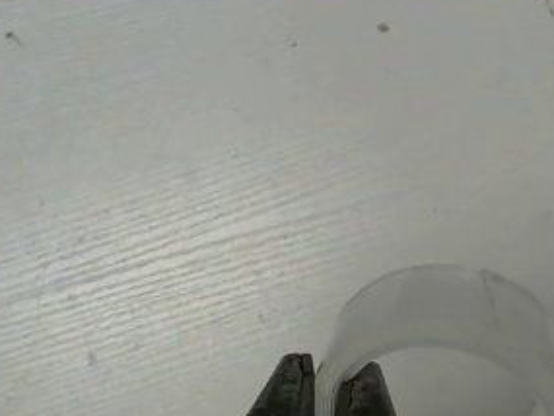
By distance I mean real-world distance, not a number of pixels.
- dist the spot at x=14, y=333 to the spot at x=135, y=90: 14.5 cm
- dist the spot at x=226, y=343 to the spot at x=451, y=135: 18.1 cm
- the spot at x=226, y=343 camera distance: 41.0 cm
